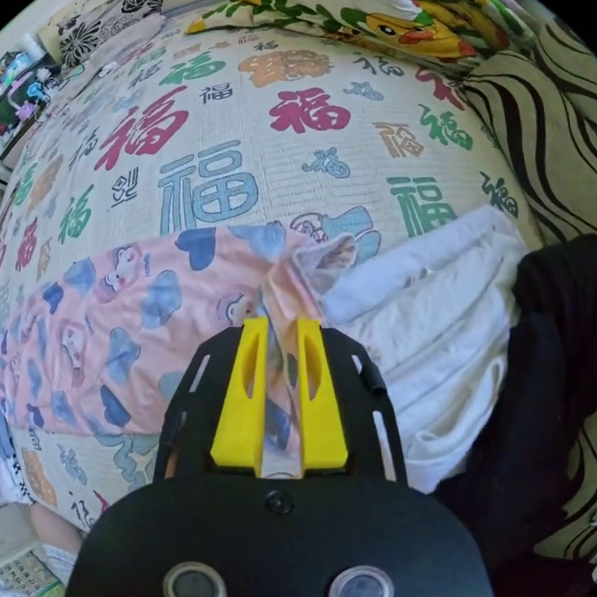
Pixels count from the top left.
### Point <98, 424> is how far from the camera in millimeters?
roughly 178 mm

### What's the camera depth reading for point <326, 172> in millimeters?
roughly 225 mm

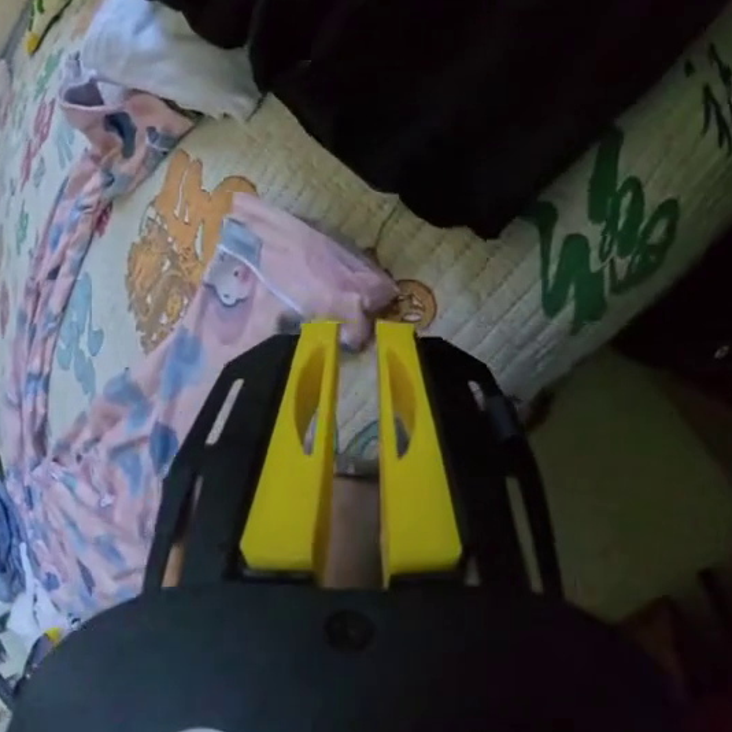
### Point <564, 209> is how far from the camera in millimeters?
roughly 142 mm

### What's the camera depth reading for point <119, 420> in millimeters?
roughly 282 mm

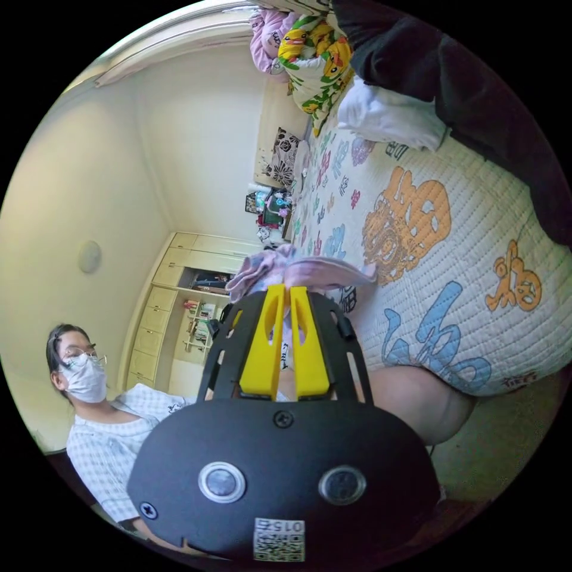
### Point <145, 301> is how far from the camera in millimeters?
roughly 2180 mm

### What's the camera depth reading for point <367, 358> in millimeters?
roughly 186 mm

